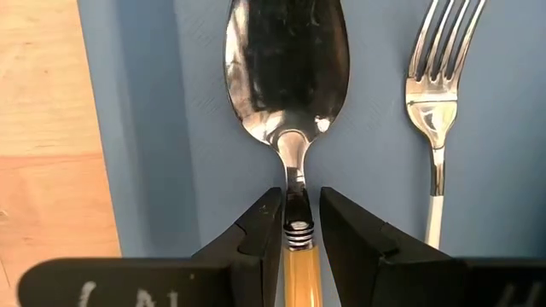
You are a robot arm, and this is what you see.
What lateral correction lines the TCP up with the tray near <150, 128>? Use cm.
left 5.5 cm
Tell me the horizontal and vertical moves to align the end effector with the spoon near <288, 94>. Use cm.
left 0.5 cm, up 4.3 cm
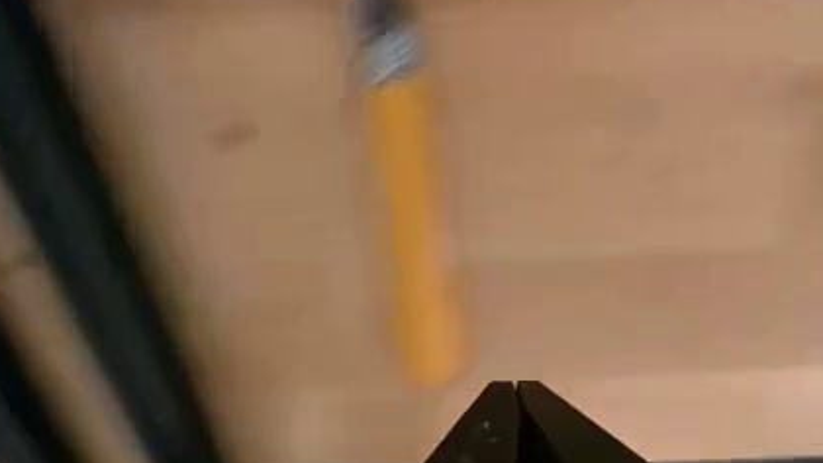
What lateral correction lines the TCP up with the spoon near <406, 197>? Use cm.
left 2.3 cm
